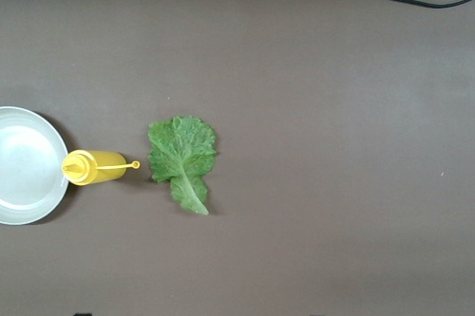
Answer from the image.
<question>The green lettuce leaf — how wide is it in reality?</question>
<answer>0.107 m</answer>
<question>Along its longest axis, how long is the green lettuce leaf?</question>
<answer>0.152 m</answer>
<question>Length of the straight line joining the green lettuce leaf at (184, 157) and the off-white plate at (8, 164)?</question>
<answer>0.308 m</answer>
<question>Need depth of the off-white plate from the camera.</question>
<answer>0.628 m</answer>
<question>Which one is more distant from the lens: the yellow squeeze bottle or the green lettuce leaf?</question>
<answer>the green lettuce leaf</answer>
